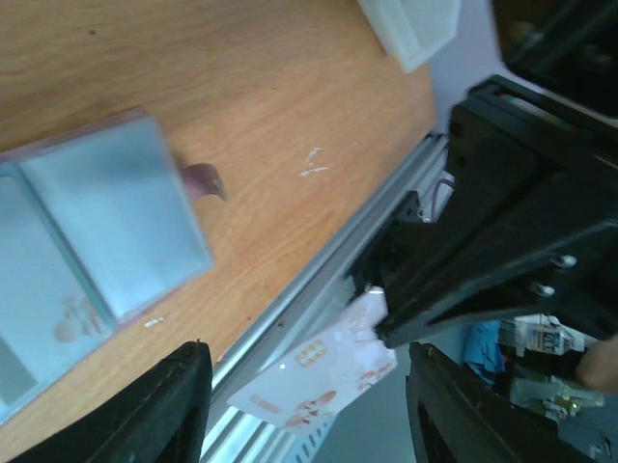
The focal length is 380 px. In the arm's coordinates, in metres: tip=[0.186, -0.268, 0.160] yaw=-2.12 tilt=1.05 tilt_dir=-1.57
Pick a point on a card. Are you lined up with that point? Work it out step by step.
Card: at (321, 376)
Where the gripper would land if lowered vertically: (63, 302)
Gap right in the picture ≈ 0.033 m
Gap up in the picture ≈ -0.018 m
Picture right, in the arm's axes = (cos(yaw), sin(yaw)) = (cos(-2.12), sin(-2.12)) = (-0.522, -0.853)
Picture up, in the arm's axes = (-sin(yaw), cos(yaw)) = (0.853, -0.522)
Move = gap right * picture right + gap up * picture up = 0.033 * (-0.522, -0.853) + (-0.018) * (0.853, -0.522) = (-0.033, -0.019) m
Target = tip + move = (0.186, -0.268) + (-0.033, -0.019) = (0.153, -0.287) m
Distance to move = sqrt((-0.033)^2 + (-0.019)^2) = 0.038 m
Lined up (within 0.02 m)? 0.038 >= 0.02, so no
